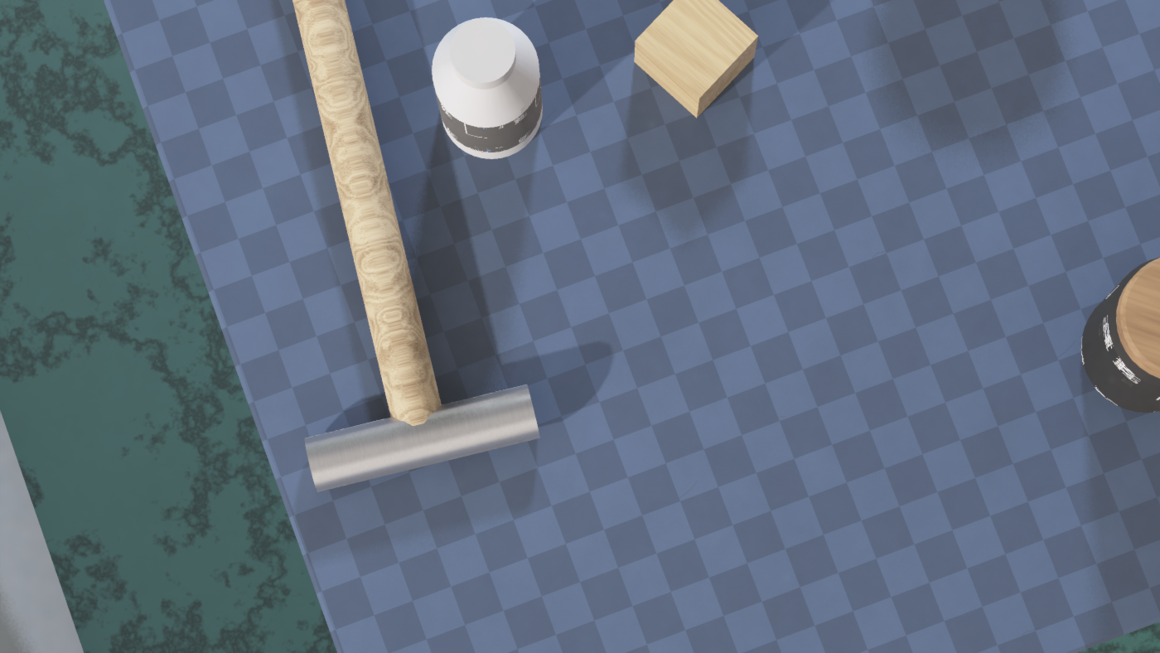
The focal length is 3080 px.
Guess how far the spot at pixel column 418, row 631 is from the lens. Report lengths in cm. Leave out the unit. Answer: 148
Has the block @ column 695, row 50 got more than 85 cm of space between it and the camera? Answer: Yes.
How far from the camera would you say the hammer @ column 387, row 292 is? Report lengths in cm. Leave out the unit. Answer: 148
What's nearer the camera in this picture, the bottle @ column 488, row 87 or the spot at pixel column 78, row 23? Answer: bottle @ column 488, row 87
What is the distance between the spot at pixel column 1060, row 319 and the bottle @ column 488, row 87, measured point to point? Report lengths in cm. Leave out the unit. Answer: 31
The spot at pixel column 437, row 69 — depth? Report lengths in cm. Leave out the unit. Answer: 144
